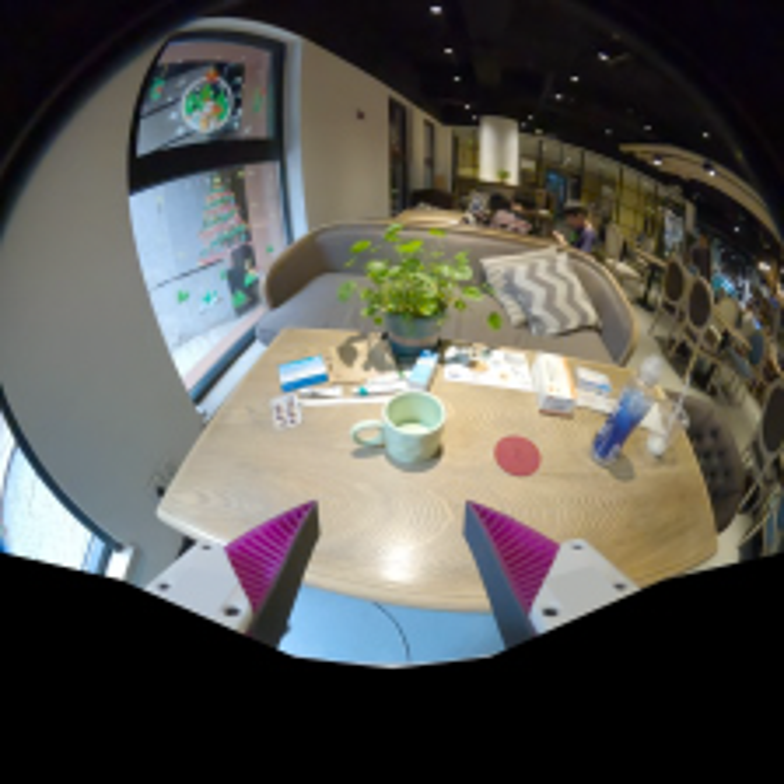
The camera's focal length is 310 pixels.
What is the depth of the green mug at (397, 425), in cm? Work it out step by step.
Real size ≈ 10.9 cm
Edges: (397, 397), (397, 460)
Size in the image = 460 − 397 = 63 px
Distance from the camera = focal length × real size ÷ size in the image = 310 × 10.9 ÷ 63 = 53.6 cm
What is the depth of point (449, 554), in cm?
38.4
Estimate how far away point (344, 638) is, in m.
0.802
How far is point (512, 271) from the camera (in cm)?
134.2
